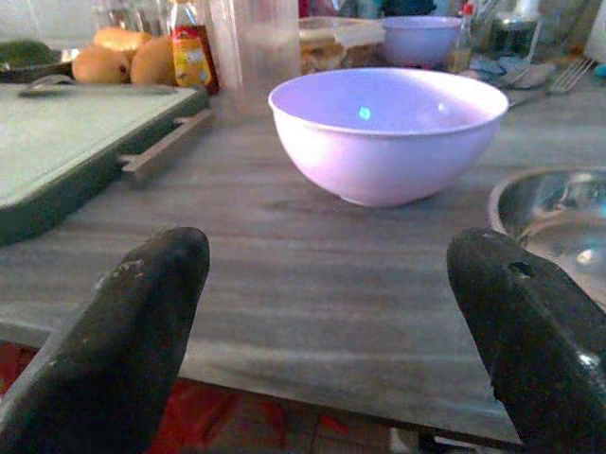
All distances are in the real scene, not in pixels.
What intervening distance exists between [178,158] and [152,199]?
0.221ft

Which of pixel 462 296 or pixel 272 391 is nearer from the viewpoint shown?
pixel 462 296

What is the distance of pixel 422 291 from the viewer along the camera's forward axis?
0.585ft

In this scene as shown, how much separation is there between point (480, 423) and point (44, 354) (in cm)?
13.5

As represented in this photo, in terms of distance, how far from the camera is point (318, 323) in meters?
0.164

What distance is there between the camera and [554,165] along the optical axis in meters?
0.284

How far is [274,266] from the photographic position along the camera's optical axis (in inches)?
7.72

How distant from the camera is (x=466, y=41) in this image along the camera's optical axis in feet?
1.592

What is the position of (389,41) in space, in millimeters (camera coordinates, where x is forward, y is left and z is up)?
(525, -107, 260)

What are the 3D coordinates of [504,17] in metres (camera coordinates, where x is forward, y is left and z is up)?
(0.552, -0.281, 0.309)

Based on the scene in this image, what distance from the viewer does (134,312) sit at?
0.061m

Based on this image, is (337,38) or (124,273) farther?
(337,38)

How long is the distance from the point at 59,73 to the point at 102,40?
78mm

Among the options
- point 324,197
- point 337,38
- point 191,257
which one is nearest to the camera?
point 191,257

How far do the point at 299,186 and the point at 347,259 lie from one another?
8.5cm

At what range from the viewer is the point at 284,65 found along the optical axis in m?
0.397

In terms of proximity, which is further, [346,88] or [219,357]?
[346,88]

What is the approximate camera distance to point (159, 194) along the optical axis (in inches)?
10.31

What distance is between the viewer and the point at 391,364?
0.481 ft

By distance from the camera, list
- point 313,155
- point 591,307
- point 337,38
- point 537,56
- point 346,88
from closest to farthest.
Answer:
1. point 591,307
2. point 313,155
3. point 346,88
4. point 337,38
5. point 537,56

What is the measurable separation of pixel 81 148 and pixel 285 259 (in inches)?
7.65

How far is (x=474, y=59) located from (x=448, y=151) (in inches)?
18.09

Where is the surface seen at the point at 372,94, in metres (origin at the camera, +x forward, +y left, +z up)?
(0.287, -0.046, 0.101)
